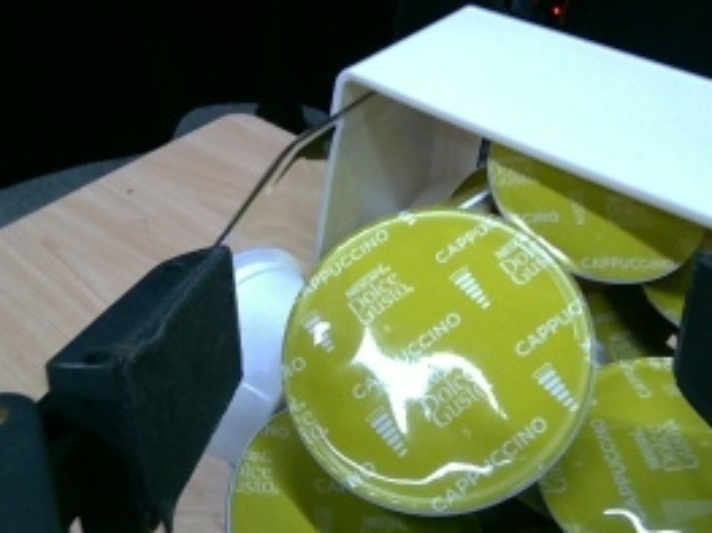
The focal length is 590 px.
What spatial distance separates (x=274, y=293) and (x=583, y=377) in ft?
0.210

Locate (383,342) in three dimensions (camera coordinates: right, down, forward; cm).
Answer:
(0.5, 1.3, 10.0)

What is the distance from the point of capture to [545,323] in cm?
9.5

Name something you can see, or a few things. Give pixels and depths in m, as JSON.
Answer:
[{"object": "white box", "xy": [659, 128], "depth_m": 0.128}]

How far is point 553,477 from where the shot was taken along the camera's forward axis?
0.096 metres

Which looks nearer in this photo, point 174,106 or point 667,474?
point 667,474

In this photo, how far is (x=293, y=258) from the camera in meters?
0.145

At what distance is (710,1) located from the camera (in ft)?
3.977

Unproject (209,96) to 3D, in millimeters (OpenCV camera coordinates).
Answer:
(-351, -414, 1460)

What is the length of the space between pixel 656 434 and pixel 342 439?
54 mm

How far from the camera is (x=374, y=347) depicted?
0.100 meters

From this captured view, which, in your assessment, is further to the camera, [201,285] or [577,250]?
[577,250]

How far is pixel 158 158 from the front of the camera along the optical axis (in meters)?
0.535

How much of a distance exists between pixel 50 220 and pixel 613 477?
1.558 ft

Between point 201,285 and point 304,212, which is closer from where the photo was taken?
point 201,285

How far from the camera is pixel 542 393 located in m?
0.090

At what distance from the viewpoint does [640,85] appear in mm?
143

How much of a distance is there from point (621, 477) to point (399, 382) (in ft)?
0.129
